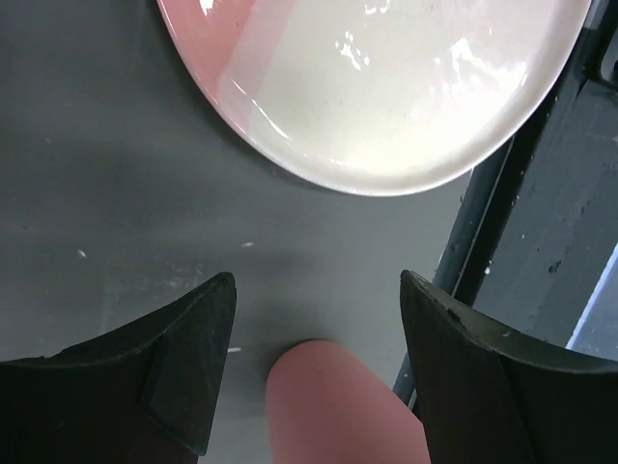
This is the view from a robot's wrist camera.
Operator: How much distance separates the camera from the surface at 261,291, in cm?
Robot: 19.8 cm, roughly.
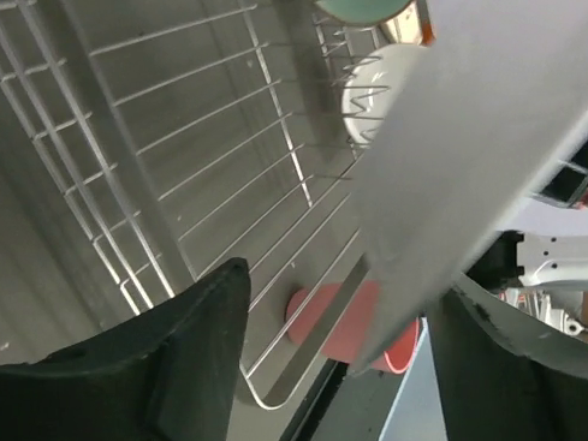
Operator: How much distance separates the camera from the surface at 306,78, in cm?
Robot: 47.4 cm, roughly.
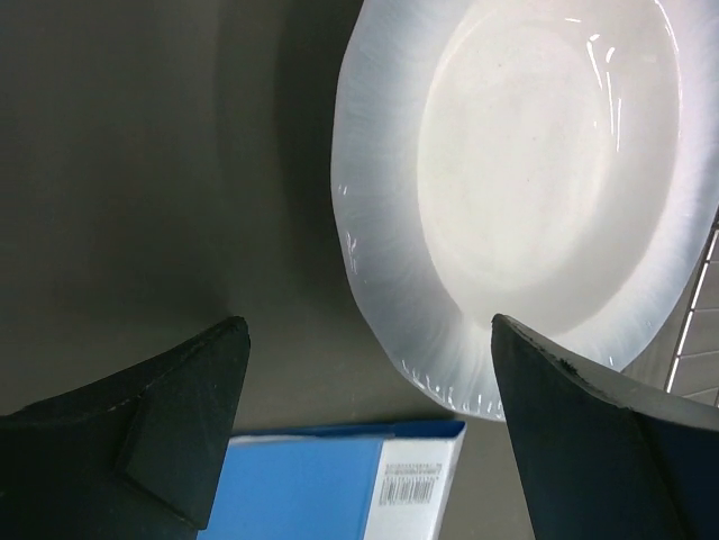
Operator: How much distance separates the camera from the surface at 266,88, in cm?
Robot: 13.8 cm, roughly.
